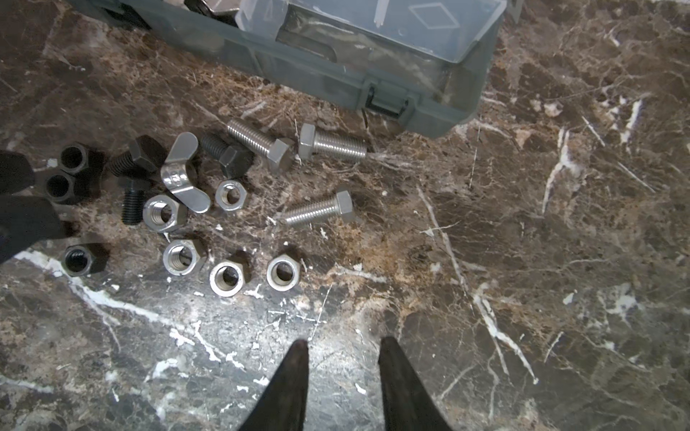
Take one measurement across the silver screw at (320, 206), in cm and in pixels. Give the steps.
Real span ~ 4.5 cm
Opposite edges: (291, 208), (352, 205)
Span in pixels = sqrt((352 - 291)**2 + (208 - 205)**2) = 61 px
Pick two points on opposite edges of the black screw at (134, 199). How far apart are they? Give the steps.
Real span ~ 3.2 cm
Opposite edges: (134, 178), (134, 225)
Span in pixels = 225 - 178 = 47 px
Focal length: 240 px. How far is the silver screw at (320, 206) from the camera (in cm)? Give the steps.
Depth = focal length * real span / span in pixels = 240 * 4.5 / 61 = 17.7 cm
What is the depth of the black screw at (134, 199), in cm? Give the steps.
Depth = focal length * real span / span in pixels = 240 * 3.2 / 47 = 16.3 cm
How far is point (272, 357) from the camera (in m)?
0.183
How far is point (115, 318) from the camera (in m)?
0.179
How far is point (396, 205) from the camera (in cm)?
19.4
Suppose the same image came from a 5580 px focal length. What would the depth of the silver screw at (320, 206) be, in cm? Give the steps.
Depth = focal length * real span / span in pixels = 5580 * 4.5 / 61 = 411.6 cm
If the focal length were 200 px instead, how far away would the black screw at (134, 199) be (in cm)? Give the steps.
Depth = focal length * real span / span in pixels = 200 * 3.2 / 47 = 13.6 cm
